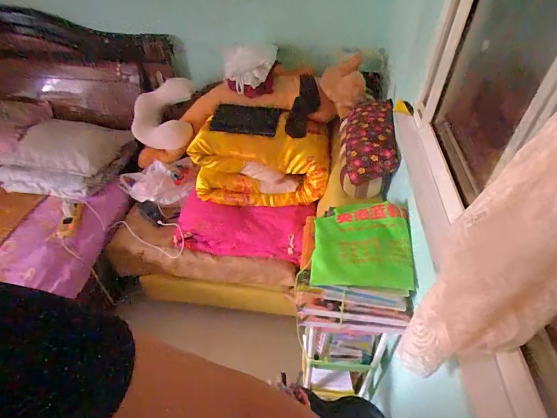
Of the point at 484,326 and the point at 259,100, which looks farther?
the point at 259,100

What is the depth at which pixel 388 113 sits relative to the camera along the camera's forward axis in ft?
3.518

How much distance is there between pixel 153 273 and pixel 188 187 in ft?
1.308

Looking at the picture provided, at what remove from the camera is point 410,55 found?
3.748 feet

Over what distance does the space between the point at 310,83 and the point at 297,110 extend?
0.158 metres

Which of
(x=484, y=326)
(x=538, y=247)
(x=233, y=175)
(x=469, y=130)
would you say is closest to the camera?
(x=538, y=247)

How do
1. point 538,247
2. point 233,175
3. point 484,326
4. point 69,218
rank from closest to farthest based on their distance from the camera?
point 538,247 → point 484,326 → point 233,175 → point 69,218

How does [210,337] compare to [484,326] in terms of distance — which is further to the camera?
[210,337]

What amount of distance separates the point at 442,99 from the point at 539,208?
0.611 meters

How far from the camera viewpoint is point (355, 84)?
1.306 metres

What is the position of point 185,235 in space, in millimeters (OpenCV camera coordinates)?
(-363, 104, 1306)

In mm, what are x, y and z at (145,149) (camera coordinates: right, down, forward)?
(-627, -278, 1581)

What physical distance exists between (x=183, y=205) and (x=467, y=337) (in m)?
1.199

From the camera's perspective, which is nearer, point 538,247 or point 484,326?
point 538,247

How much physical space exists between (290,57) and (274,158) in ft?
1.140

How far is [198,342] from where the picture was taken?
156.0cm

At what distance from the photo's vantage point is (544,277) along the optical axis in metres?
0.331

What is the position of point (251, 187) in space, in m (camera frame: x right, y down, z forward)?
(-0.106, -0.082, 1.309)

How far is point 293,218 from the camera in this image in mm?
1310

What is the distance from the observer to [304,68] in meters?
1.200

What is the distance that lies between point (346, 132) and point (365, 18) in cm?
34.4

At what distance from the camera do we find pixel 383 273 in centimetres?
74.0

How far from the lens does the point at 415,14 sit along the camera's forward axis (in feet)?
3.324
